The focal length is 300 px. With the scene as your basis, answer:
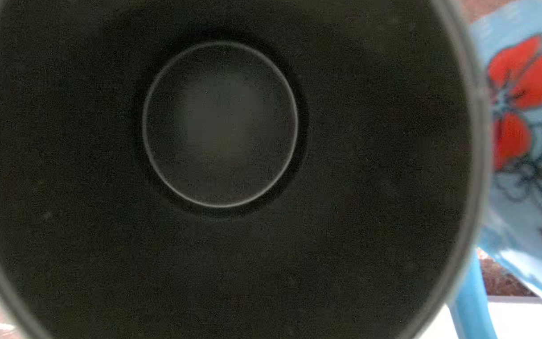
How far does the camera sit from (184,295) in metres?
0.078

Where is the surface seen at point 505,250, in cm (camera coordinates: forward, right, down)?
(8.0, 5.1, 1.6)

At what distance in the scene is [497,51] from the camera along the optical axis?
0.257 ft

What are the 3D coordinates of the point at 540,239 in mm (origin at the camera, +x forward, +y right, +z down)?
(67, 49, 12)

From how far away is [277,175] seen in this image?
0.439 ft

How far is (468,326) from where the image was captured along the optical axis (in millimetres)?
116

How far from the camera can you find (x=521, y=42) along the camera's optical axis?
73 mm

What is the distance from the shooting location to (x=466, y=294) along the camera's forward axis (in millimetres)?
120

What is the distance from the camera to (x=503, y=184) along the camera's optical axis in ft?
0.235

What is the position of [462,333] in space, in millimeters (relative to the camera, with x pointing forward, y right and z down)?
(116, 61, 50)

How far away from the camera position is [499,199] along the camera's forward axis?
0.074m

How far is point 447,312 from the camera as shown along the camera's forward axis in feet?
0.556
